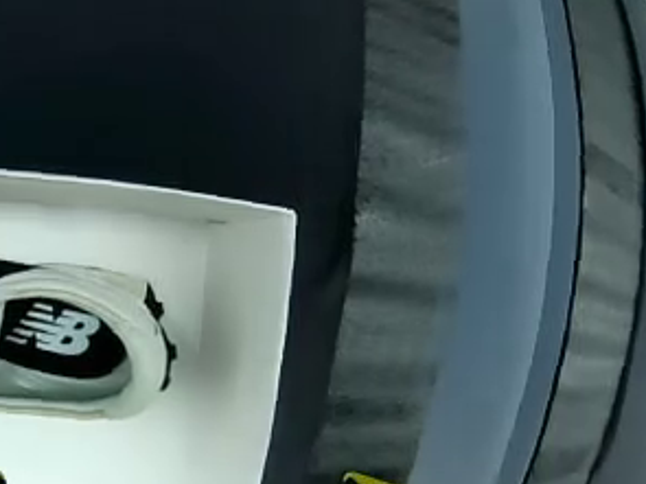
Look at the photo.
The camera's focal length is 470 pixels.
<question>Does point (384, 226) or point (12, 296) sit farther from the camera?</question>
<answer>Point (384, 226)</answer>
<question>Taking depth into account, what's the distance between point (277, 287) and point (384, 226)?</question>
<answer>21 cm</answer>
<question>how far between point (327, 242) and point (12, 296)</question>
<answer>24 cm</answer>
